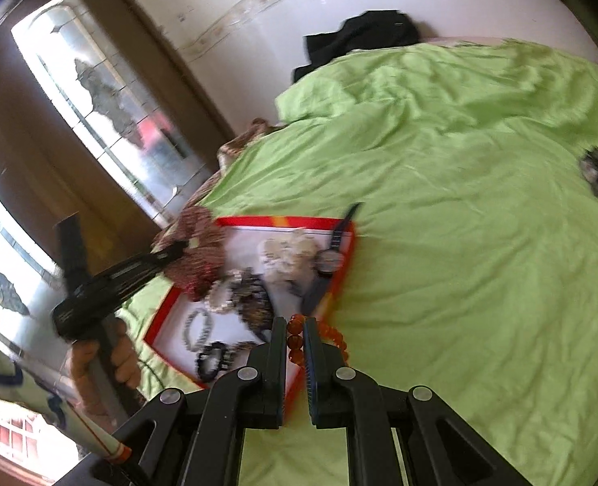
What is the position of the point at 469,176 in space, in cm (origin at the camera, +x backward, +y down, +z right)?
(-31.1, -10.8, 26.3)

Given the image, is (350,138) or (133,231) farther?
(133,231)

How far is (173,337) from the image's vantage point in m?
0.329

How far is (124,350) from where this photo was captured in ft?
0.606

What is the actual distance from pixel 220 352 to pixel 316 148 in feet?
1.402

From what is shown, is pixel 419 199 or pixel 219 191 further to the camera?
pixel 219 191

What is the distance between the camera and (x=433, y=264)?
255 millimetres

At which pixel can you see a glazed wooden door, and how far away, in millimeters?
(113, 113), 702 millimeters

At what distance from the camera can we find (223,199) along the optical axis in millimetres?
576

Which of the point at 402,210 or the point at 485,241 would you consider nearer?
the point at 485,241

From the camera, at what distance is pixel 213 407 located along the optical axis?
0.192 ft

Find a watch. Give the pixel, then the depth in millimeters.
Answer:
[330, 260], 311 millimeters

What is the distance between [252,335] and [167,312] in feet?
0.592

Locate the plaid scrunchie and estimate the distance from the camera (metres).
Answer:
(202, 260), 0.270 metres

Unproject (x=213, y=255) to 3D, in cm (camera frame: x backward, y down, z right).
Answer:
(-27.2, 1.4, -9.7)

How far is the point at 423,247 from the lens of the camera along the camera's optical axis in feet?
0.905

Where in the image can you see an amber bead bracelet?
(334,335)

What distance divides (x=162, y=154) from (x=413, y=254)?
1.053 metres

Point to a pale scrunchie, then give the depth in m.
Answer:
(291,255), 0.291 m

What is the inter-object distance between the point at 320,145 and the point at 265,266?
31.1 centimetres

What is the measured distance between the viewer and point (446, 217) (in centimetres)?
28.8

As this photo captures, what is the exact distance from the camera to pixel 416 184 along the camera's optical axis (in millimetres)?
350
